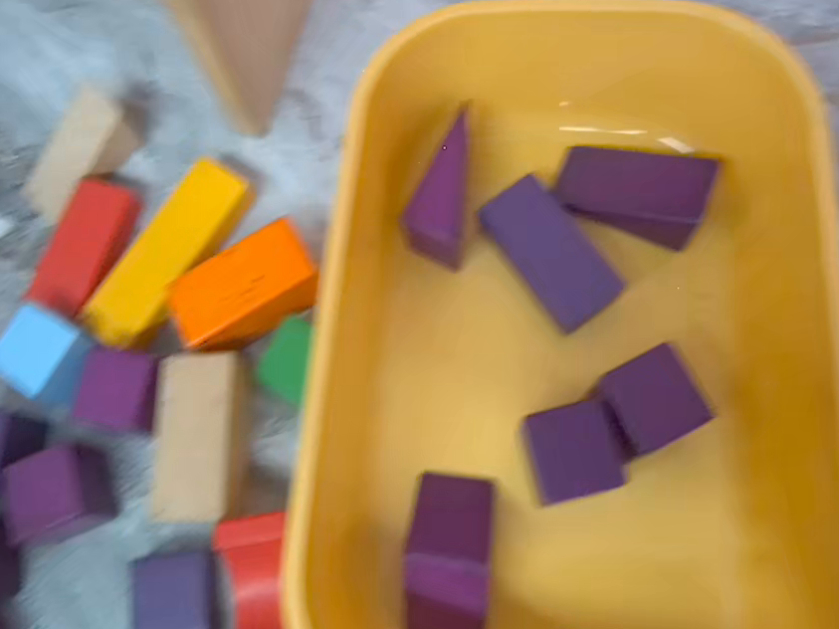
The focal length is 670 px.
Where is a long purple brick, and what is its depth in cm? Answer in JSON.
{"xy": [570, 278], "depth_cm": 26.8}
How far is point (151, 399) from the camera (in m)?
0.273
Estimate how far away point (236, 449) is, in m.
0.266
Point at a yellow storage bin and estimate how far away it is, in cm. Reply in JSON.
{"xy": [717, 564], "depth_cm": 24.2}
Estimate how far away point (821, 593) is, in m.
0.195
